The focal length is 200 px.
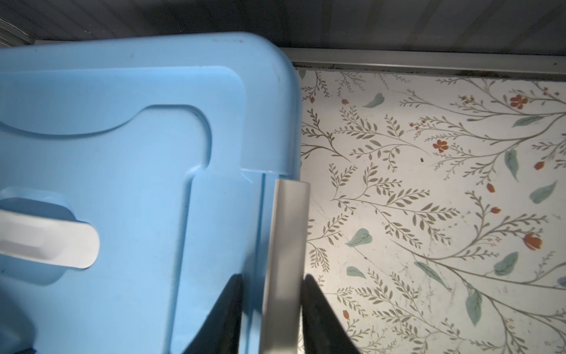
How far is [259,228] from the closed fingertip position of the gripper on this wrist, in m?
0.026

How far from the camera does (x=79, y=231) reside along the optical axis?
11.5cm

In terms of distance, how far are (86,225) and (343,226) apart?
24.4 cm

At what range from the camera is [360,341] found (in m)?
0.234

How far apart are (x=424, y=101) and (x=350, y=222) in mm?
169

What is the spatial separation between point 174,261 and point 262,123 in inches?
3.15

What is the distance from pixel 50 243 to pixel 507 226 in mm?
397

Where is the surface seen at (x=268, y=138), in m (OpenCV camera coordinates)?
(-0.002, -0.015, 0.094)

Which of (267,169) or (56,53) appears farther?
(56,53)

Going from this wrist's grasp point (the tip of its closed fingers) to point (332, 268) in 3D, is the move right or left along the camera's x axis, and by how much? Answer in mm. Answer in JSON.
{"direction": "right", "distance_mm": 77}

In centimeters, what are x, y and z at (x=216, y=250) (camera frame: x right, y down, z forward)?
(-2.8, 3.7, 9.9)

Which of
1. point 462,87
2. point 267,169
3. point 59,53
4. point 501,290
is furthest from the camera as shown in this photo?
point 462,87

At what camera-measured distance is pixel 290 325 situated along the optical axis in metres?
0.082

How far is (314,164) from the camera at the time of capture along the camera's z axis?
269mm

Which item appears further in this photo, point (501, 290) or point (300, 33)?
point (300, 33)

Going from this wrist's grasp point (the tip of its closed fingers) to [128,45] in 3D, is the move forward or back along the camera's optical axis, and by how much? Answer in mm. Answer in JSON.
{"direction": "forward", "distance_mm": 22}

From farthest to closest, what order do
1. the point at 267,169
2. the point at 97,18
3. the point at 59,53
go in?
the point at 97,18 > the point at 59,53 > the point at 267,169

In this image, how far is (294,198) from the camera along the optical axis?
87 mm

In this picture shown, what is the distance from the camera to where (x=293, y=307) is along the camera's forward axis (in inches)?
3.25

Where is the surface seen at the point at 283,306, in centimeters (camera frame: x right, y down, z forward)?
(0.4, 5.1, 8.1)

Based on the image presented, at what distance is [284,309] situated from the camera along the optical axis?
81mm

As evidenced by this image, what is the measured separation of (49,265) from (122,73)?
11.6 cm

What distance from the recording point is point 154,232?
10.6 cm

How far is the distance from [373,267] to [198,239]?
0.223 meters

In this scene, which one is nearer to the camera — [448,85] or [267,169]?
[267,169]

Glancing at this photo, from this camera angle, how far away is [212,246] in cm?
10.0

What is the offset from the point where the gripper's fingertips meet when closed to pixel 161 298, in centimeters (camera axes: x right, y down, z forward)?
(-5.6, 1.0, 0.7)
